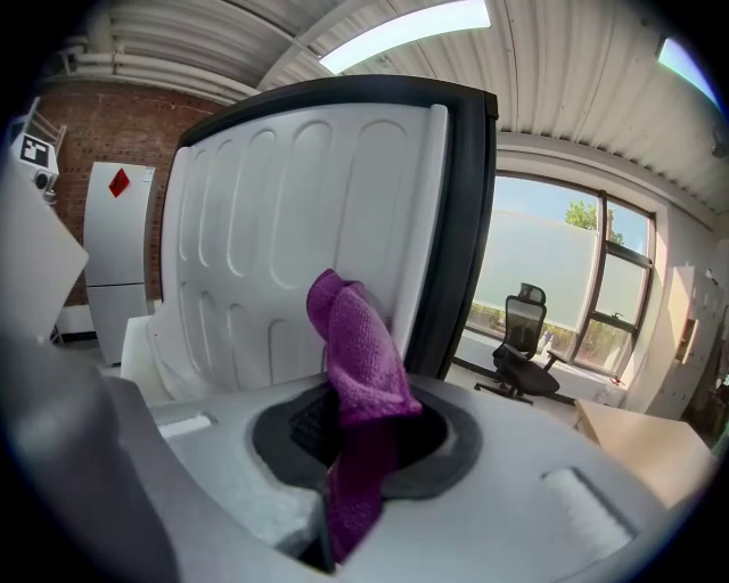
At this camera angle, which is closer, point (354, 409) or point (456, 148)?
point (354, 409)

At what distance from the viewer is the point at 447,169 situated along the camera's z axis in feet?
0.310

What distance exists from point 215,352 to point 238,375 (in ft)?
0.151

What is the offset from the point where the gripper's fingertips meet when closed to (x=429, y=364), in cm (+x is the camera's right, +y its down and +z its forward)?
(5.3, 0.4, 1.1)

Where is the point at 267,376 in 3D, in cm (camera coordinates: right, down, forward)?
(-11.0, 9.5, 15.9)

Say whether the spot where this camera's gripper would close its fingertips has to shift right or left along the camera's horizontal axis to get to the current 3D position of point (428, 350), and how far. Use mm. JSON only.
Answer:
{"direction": "right", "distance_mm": 50}

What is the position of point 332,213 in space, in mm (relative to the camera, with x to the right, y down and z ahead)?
(-26, -54, 117)

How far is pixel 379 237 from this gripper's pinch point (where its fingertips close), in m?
0.089

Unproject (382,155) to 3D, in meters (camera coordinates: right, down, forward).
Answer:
(0.010, -0.093, 0.103)

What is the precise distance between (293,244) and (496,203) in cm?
244.6

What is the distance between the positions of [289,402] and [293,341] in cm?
8.6

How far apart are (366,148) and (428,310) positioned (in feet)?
0.405

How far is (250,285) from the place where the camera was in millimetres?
144

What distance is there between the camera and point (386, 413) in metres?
0.065

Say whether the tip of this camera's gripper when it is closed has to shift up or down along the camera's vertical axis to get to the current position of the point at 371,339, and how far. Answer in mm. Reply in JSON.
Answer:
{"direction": "up", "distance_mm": 26}

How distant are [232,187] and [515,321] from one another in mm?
1840

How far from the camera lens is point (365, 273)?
0.122 metres

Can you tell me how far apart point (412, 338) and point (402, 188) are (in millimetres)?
103

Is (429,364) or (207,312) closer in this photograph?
(429,364)

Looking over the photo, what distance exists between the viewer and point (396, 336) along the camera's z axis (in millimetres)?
109

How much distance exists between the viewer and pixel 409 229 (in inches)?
4.16

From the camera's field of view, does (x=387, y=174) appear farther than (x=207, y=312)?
No

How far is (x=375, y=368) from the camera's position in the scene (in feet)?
0.261

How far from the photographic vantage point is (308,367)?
5.69 inches

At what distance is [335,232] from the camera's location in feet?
0.391

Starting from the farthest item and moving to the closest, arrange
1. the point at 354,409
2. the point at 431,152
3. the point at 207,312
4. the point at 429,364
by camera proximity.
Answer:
the point at 207,312
the point at 429,364
the point at 431,152
the point at 354,409

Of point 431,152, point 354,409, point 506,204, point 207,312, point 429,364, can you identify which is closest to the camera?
point 354,409
